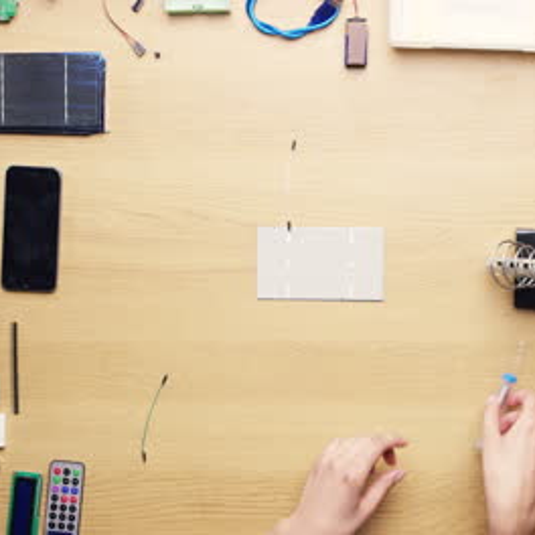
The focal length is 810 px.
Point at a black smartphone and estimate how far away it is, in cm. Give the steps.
Position in the image: (31, 230)
Edge pixels: (29, 290), (33, 167)
Apparent size = sqrt((33 - 29)^2 + (290 - 167)^2) = 123 px
Real size: about 14.0 cm
Depth = focal length * real size / apparent size = 810 * 14.0 / 123 = 92.2 cm
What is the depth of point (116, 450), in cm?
92.5
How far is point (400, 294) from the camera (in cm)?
92.5
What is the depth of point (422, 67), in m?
0.927
